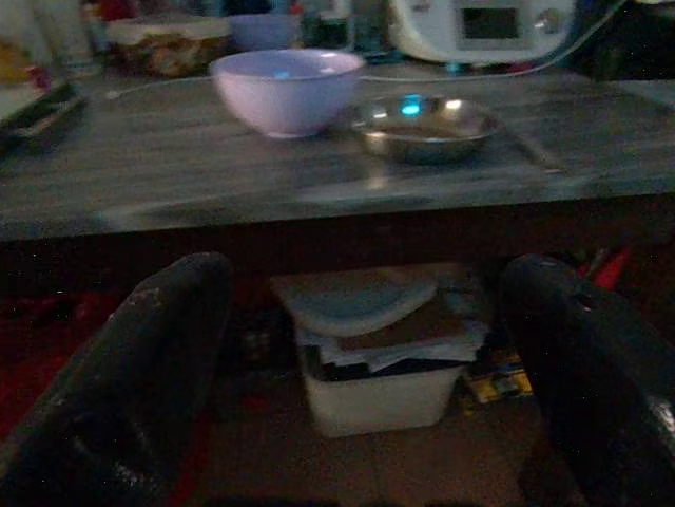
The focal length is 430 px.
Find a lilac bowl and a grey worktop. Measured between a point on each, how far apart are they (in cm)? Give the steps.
Lilac bowl: at (286, 90), depth ≈ 36.3 cm
Grey worktop: at (159, 160), depth ≈ 35.1 cm
Gap in the image plane ≈ 12.1 cm
Depth gap = 36.3 - 35.1 = 1.2 cm
Straight-line distance = √(gap in the image plane² + depth gap²) = √(12.1² + 1.2²) = 12.2 cm
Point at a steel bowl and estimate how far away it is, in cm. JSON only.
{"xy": [424, 126], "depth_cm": 40.5}
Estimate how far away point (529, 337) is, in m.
0.086
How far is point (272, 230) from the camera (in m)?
0.316
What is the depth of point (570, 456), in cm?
7.2
